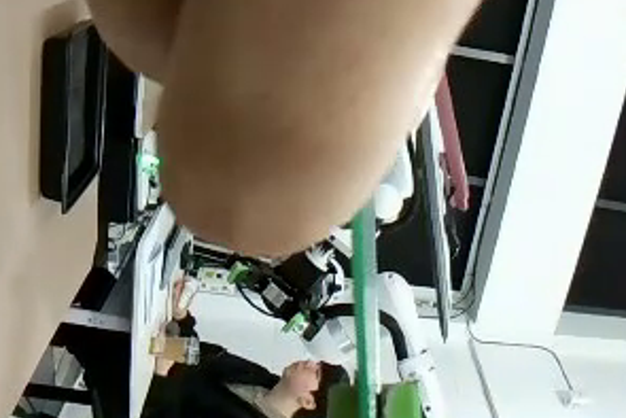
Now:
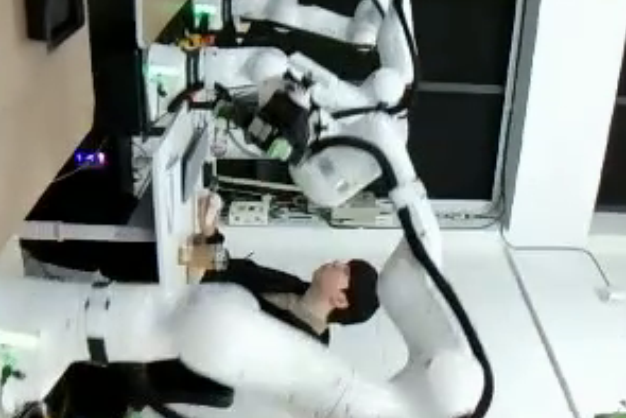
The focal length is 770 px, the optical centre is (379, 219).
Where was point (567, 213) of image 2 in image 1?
[535, 310]
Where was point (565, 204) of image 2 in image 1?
[534, 302]
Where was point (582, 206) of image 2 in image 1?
[551, 305]
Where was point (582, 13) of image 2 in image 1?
[571, 115]
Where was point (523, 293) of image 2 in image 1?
[485, 390]
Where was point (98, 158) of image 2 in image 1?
hidden
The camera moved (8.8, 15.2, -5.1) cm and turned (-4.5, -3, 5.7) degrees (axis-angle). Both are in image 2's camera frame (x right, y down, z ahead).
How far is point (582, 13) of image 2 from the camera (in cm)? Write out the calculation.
Match in image 1: (571, 115)
Lens distortion: too large to triangulate
Depth by eye ≈ 483.5 cm
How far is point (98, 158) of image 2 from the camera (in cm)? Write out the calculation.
Match in image 1: hidden, so can't triangulate
Depth by eye ≈ 273.6 cm
